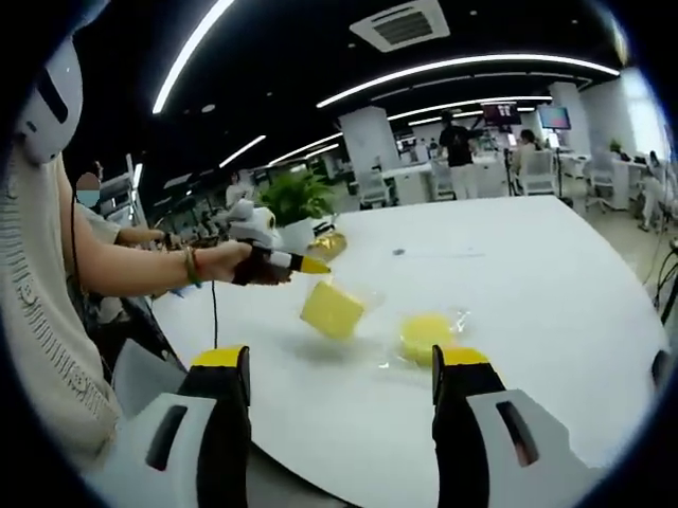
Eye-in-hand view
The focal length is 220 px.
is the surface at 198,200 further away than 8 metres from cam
no
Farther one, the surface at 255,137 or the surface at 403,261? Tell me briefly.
The surface at 255,137, by depth.
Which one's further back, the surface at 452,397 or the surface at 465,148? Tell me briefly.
the surface at 465,148
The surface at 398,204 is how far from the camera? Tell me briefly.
Close to 3.39 metres.
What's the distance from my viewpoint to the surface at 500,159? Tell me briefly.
About 2.48 metres.
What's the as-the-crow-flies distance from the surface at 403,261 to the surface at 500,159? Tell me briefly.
Estimated: 3.20 metres.
